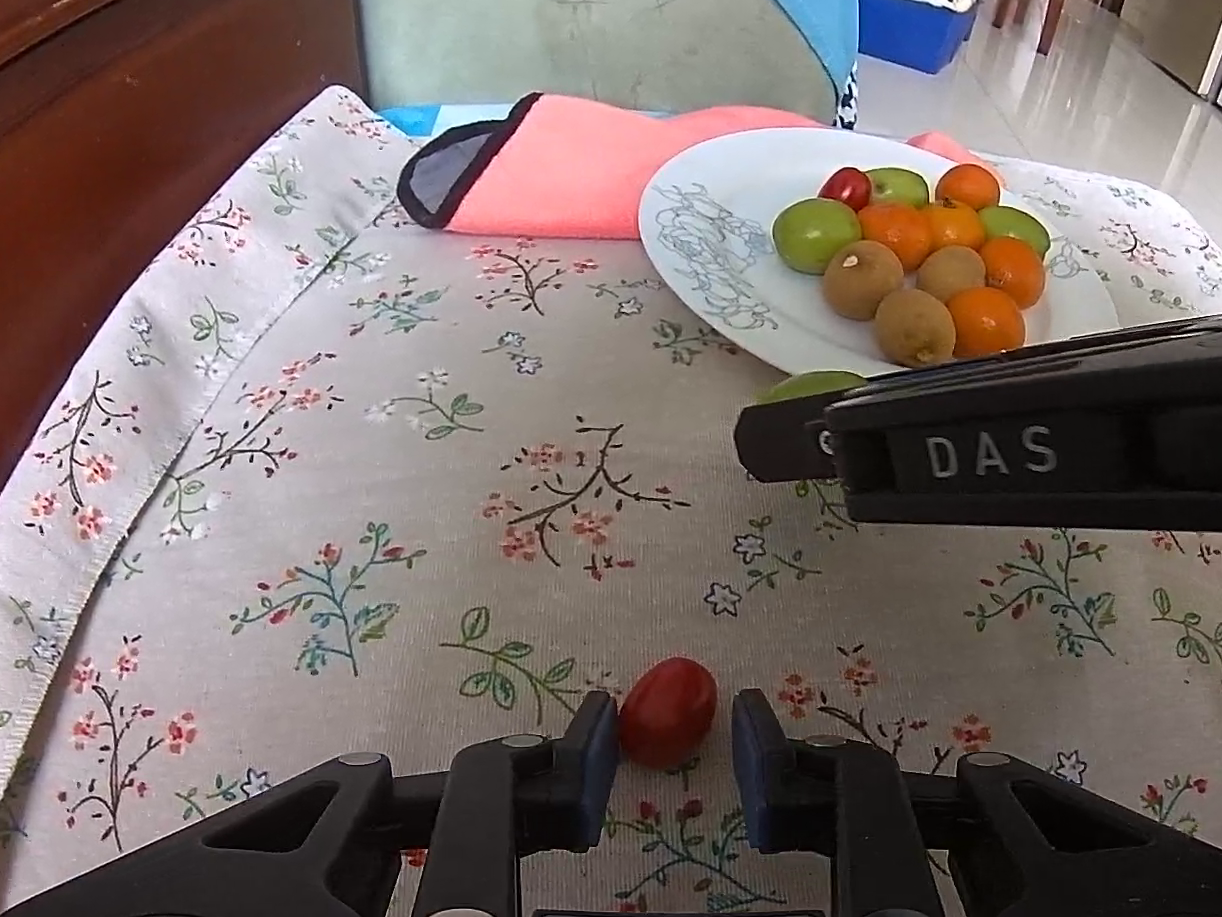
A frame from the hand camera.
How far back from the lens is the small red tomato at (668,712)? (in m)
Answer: 0.155
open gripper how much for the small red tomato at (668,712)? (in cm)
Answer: 2.1
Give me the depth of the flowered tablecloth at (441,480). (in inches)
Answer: 8.3
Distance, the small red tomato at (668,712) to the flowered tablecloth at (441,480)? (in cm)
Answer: 10.2
